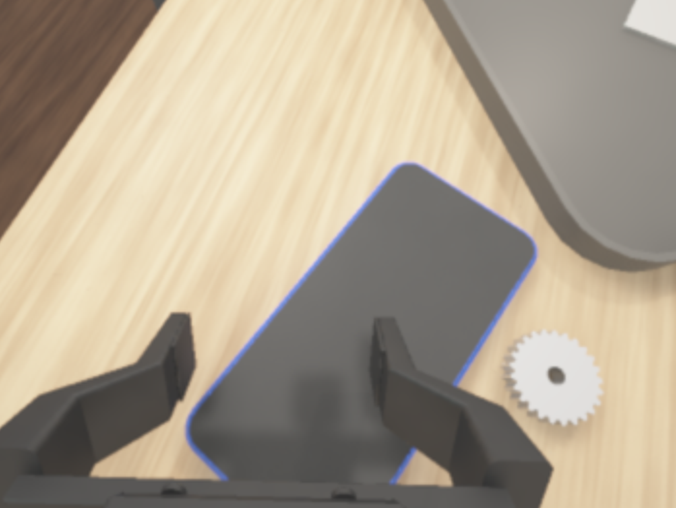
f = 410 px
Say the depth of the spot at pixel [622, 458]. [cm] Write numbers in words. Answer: sixteen centimetres
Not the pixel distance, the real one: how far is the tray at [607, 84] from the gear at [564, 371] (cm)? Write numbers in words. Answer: fifteen centimetres
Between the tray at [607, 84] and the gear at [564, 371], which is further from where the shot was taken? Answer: the tray
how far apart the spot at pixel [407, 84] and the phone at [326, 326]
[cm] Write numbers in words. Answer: thirteen centimetres
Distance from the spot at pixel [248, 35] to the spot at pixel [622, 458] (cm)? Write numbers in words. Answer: twenty-five centimetres
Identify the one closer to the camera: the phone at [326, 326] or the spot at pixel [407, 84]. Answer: the phone at [326, 326]
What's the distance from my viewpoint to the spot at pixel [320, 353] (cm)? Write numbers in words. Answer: sixteen centimetres
